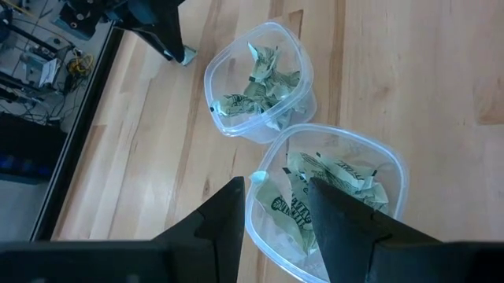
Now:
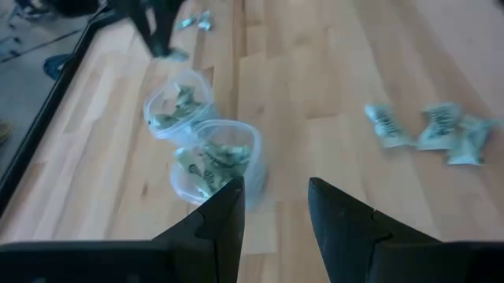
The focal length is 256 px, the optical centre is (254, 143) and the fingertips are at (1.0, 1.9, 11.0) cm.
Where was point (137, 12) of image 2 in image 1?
out of view
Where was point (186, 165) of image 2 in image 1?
[268, 202]
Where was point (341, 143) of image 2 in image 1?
out of view
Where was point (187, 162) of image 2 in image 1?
[270, 196]
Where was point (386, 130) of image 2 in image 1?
out of view
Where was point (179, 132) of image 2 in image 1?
[256, 127]
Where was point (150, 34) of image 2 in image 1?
out of view
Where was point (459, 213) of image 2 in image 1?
out of view
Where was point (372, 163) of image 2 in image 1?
out of view
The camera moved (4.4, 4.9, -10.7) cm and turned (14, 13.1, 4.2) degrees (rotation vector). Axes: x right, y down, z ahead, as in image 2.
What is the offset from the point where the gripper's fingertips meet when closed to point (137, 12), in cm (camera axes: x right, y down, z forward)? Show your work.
In image 1: out of view, so can't triangulate
Depth by eye ≈ 22.4 cm
Right of the camera ≈ -10.4 cm
Down from the camera ≈ -11.7 cm
From the fingertips = (right, down, depth) − fingertips = (-10.4, -11.7, 22.4) − (1.0, 1.9, 11.0) = (-11.4, -13.6, 11.4) cm
Would the fingertips close on that exact spot? no
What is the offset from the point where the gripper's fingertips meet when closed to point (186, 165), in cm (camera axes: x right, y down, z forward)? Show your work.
In image 1: (268, 202)
Lens distortion: small
With the camera's turn undone = (268, 202) rotated by (-14, -13.1, -4.2) degrees = (215, 276)
Disparity in y = 276 − 165 = 111 px
Pixels from centre = 276 − 143 = 133 px
Depth = (focal length × move down − pixels from centre × move ahead) / disparity = (256 × 4.9 − 133 × (-10.7)) / 111 = (1254.4 − (-1423.1)) / 111 = 2677.5 / 111 = 24.1 cm
Right of the camera = (x − centre x) × depth / focal length = (186 − 254) × 24.1 / 256 = -6.4 cm
Down from the camera = (y − centre y) × depth / focal length = (165 − 143) × 24.1 / 256 = 2.1 cm
From the fingertips = (right, down, depth) − fingertips = (-6.4, 2.1, 24.1) − (1.0, 1.9, 11.0) = (-7.4, 0.2, 13.1) cm
Would the fingertips close on that exact spot? no
